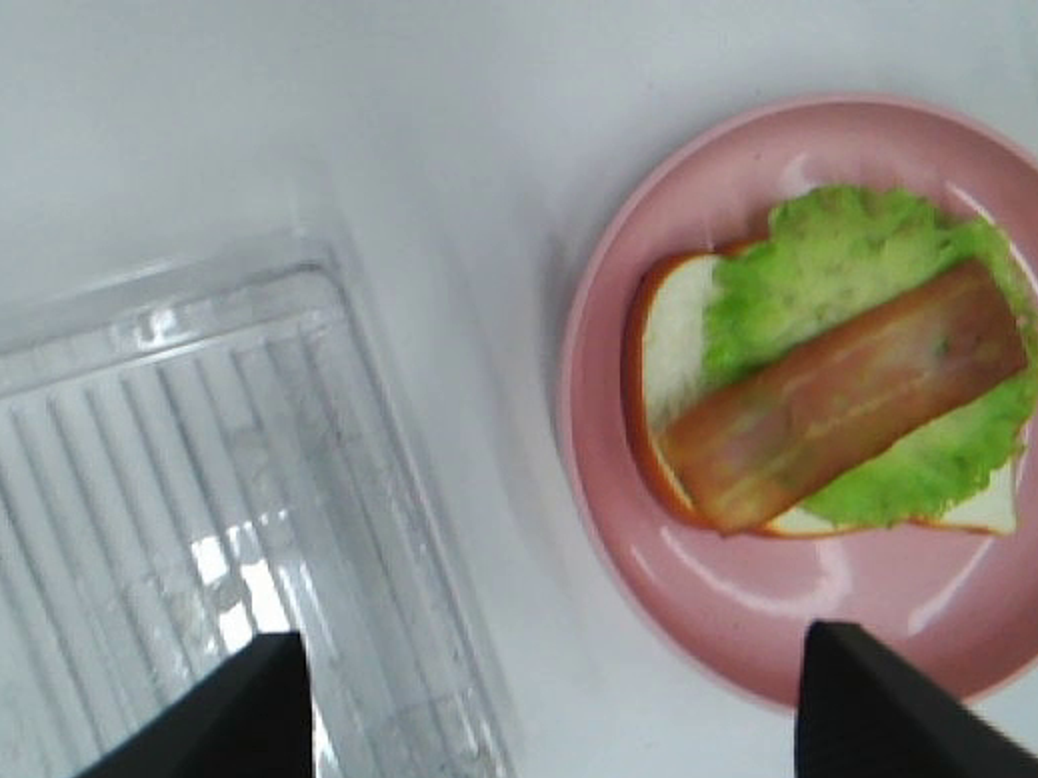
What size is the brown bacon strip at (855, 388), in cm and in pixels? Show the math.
Actual size ≈ 12.4 cm
Edge pixels: (686, 488), (1005, 300)
Size in pixels = √((1005 - 686)² + (488 - 300)²) = 370 px
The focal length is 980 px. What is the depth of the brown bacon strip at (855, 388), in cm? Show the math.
Depth = focal length × actual size / size in pixels = 980 × 12.4 / 370 = 32.8 cm
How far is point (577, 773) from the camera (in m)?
0.337
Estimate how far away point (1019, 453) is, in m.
0.338
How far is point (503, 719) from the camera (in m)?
0.332
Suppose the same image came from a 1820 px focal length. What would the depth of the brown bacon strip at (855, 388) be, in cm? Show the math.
Depth = focal length × actual size / size in pixels = 1820 × 12.4 / 370 = 61.0 cm
